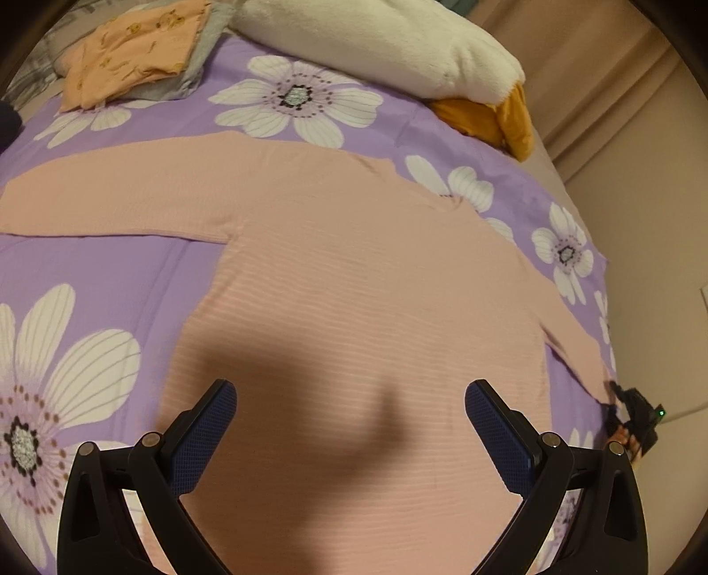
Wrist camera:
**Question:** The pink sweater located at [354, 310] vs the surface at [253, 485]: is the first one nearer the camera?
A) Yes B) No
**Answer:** B

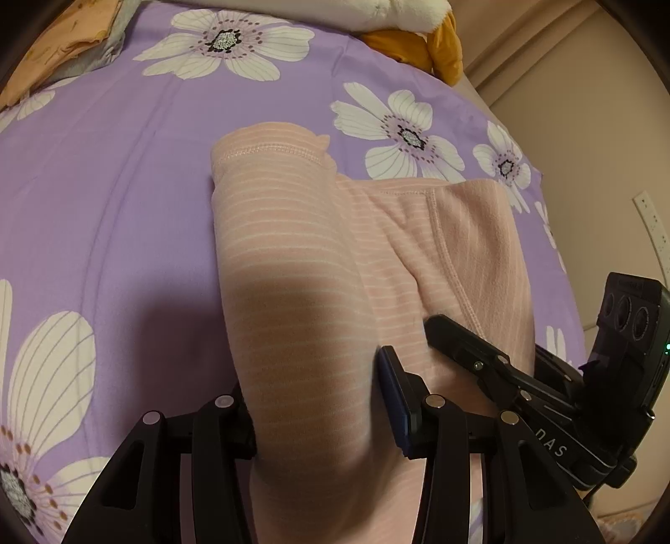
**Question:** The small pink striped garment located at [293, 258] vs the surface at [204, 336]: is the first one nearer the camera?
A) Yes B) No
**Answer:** A

